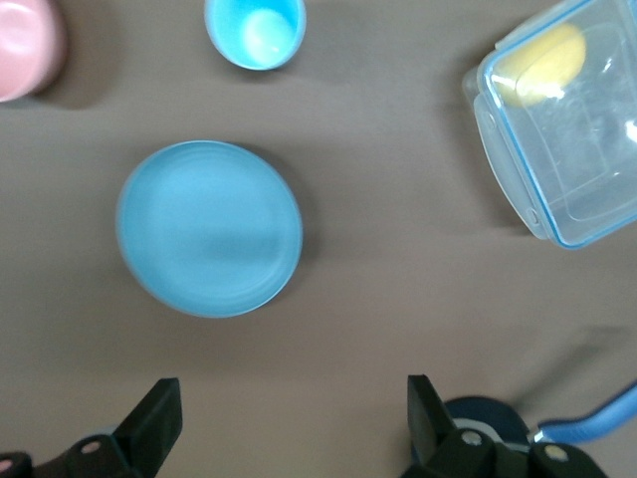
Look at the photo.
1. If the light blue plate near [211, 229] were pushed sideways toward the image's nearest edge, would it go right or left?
Left
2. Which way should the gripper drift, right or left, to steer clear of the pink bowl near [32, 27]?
Right
